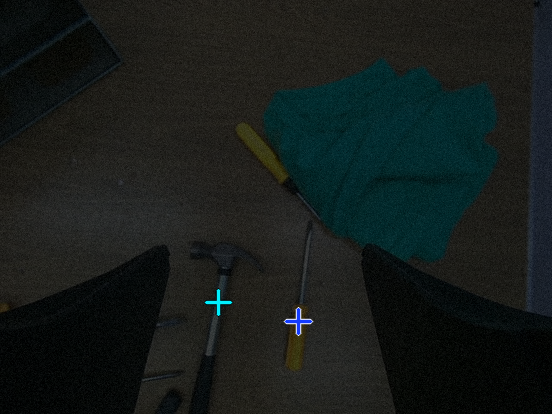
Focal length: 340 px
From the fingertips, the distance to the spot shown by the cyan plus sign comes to 23cm.
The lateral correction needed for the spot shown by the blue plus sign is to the right.
